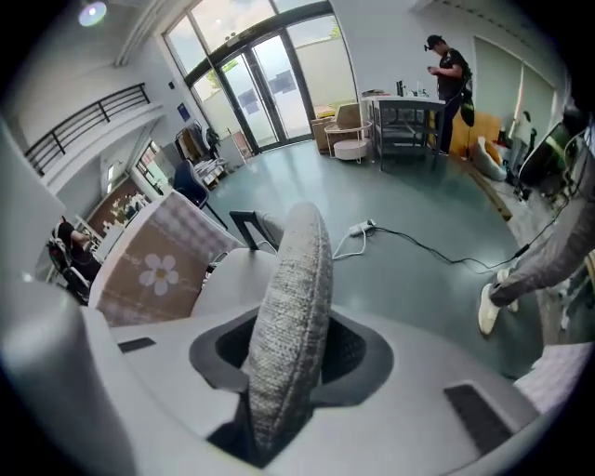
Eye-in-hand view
Which lies at a shorter distance from the camera: the spot at pixel (346, 123) or the spot at pixel (191, 178)? Format: JSON Answer: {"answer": "spot at pixel (191, 178)"}
Give me the depth of the spot at pixel (382, 300). [meters] Format: JSON Answer: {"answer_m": 0.682}
What is the depth value of the spot at pixel (344, 182), in meters? Format: JSON Answer: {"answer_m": 1.464}
Work out how far the spot at pixel (382, 300) is from the spot at pixel (191, 178). [meters] Format: JSON Answer: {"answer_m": 1.732}
Do you think the spot at pixel (249, 264) or the spot at pixel (257, 138) is closer to the camera? Format: JSON Answer: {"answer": "spot at pixel (249, 264)"}
Need depth of the spot at pixel (244, 214) from the camera. [meters] Format: JSON Answer: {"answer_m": 0.406}
Not the pixel distance, the real one: how far is the spot at pixel (244, 214) from the spot at pixel (257, 138), in meters? Format: JSON Answer: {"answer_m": 3.764}
